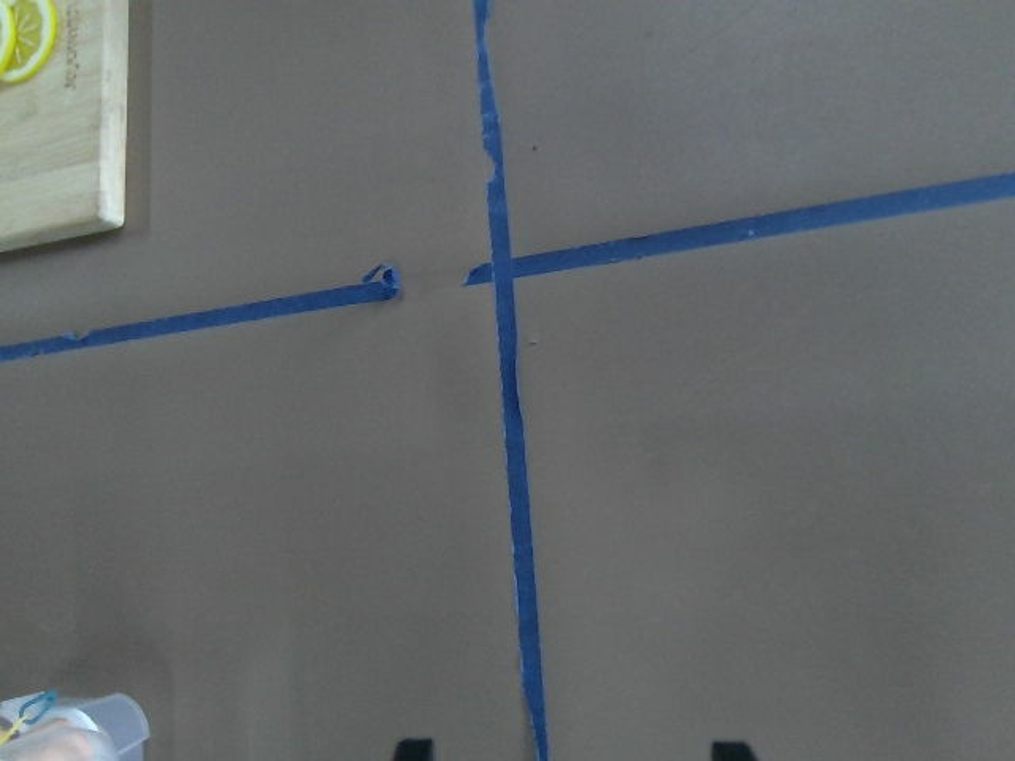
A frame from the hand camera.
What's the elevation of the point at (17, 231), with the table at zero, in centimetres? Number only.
1.5
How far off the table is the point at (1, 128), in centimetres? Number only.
1.7
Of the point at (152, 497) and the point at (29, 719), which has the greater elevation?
point at (29, 719)
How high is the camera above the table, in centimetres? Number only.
32.9
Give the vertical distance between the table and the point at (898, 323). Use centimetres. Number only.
0.0
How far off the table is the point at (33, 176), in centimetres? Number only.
1.6
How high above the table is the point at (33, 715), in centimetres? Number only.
3.5
